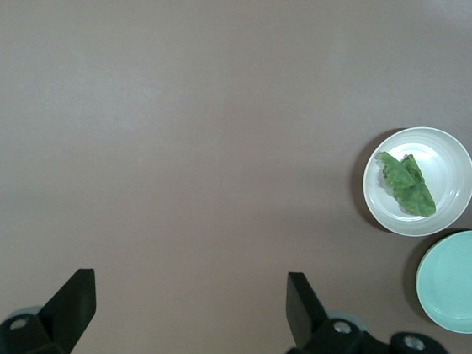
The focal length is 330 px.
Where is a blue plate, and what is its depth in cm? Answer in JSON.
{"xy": [448, 272], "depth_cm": 61.2}
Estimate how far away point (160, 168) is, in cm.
61.2
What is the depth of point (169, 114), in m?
0.60
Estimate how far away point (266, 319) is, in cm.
63.4
